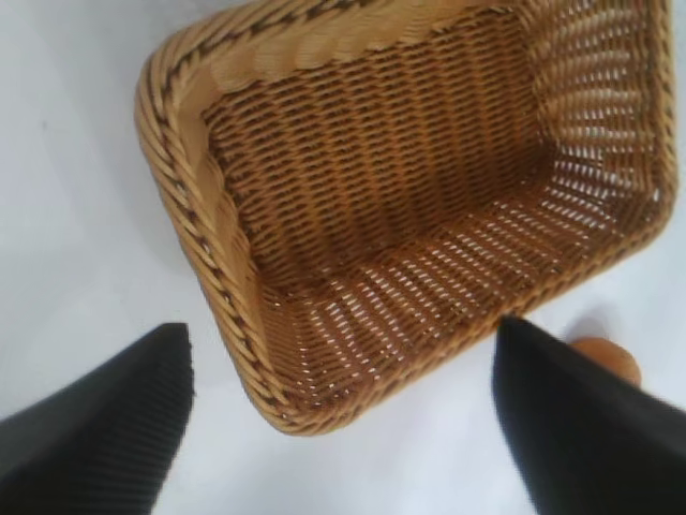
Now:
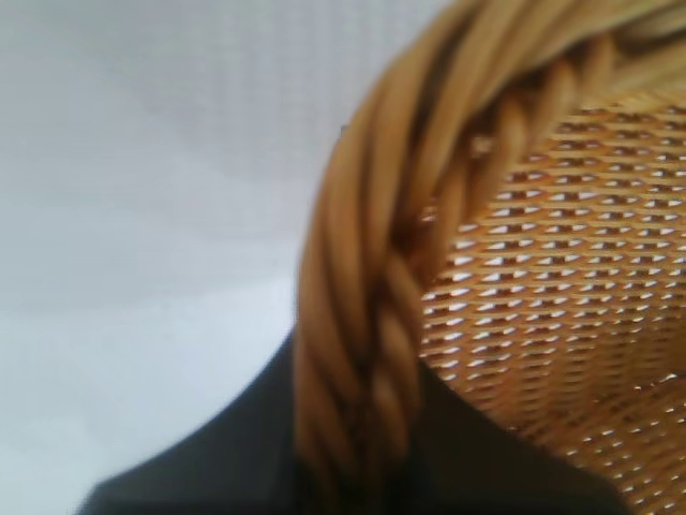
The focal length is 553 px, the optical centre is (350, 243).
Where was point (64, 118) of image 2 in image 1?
out of view
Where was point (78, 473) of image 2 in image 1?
[107, 265]
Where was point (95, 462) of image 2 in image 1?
[124, 263]
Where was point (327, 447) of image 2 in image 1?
moved
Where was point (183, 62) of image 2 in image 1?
out of view
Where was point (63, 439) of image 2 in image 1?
[111, 229]
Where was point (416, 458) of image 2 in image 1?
on the gripper
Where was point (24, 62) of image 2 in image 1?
out of view
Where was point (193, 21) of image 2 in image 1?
out of view
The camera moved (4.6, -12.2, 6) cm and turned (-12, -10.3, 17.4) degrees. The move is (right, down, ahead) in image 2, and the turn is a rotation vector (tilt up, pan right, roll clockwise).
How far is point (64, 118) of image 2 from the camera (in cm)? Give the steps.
In image 1: out of view, so can't triangulate
Depth by eye ≈ 20.1 cm
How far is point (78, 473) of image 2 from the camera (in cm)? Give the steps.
In image 1: (107, 265)
Lens distortion: small
With the camera's turn undone = (107, 265) rotated by (12, 10.3, -17.4) degrees = (216, 206)
Shift in y = 206 - 473 = -267 px
Pixels from centre = 206 - 243 = -37 px
Depth = (focal length × move down - pixels from centre × move ahead) / shift = (553 × (-12.2) - (-37) × 6) / (-267) = (-6746.6 - (-222)) / (-267) = -6524.6 / (-267) = 24.4 cm
